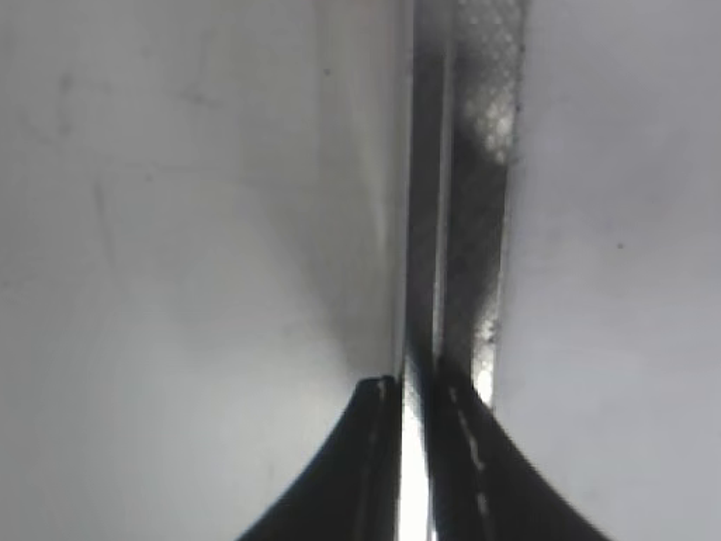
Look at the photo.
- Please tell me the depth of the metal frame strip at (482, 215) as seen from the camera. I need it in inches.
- That's 4.5 inches.
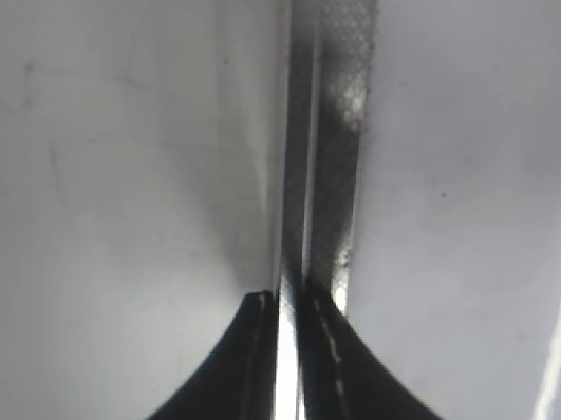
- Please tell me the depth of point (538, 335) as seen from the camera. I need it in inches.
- That's 5.5 inches.
